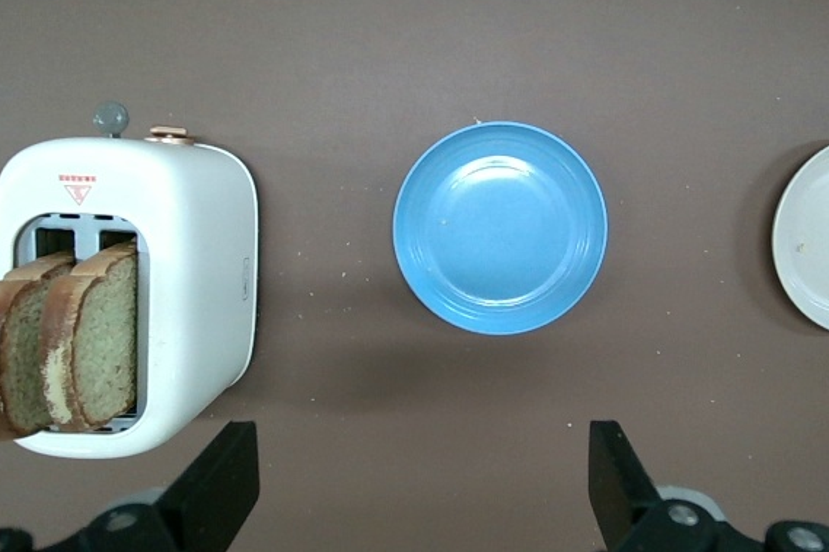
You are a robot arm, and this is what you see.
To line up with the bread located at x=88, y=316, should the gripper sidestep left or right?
left
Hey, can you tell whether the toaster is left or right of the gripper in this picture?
left
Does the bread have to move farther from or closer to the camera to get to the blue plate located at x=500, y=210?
farther
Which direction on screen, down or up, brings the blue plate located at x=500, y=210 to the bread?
down
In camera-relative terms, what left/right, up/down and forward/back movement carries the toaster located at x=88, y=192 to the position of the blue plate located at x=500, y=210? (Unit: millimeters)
285 right, then 9 down, then 169 forward
